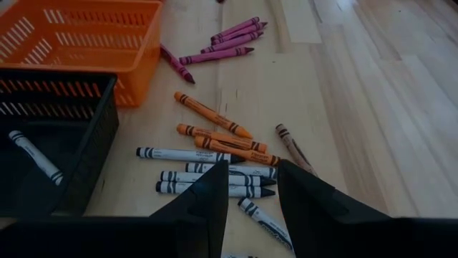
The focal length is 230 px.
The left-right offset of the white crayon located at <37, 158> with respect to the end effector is seven inches left.
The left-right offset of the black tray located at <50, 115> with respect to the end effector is seven inches left.
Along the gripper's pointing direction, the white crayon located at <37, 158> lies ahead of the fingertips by three inches.
